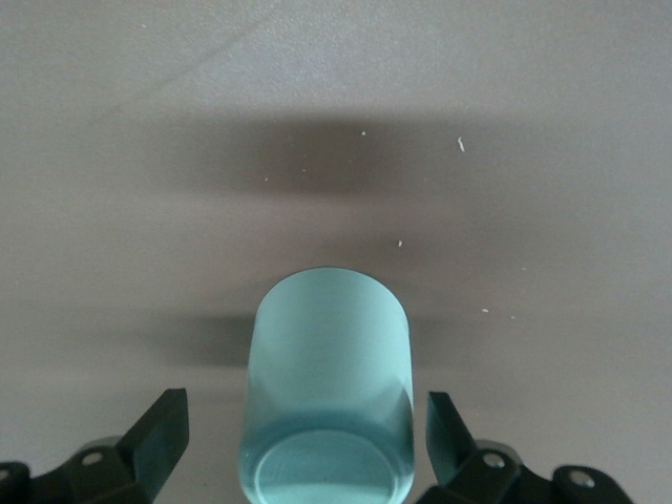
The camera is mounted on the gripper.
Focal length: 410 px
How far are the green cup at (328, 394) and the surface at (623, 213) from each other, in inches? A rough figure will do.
6 in
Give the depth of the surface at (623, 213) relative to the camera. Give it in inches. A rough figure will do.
7 in
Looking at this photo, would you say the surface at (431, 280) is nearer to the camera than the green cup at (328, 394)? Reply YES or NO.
NO
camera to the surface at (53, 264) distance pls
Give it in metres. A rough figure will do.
0.19 m
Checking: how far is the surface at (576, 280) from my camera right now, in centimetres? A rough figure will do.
19 cm
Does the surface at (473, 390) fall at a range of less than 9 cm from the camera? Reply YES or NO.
NO
